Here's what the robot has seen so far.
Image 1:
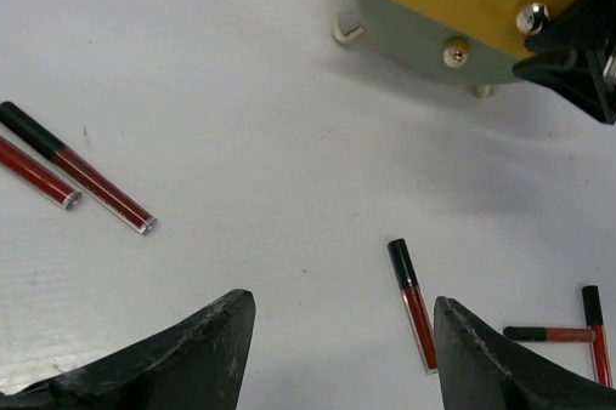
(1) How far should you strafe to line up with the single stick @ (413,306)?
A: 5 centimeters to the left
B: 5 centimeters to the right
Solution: B
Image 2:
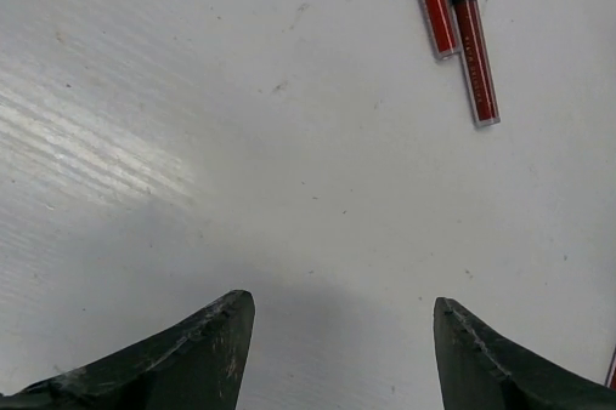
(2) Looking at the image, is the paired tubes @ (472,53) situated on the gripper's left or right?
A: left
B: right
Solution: B
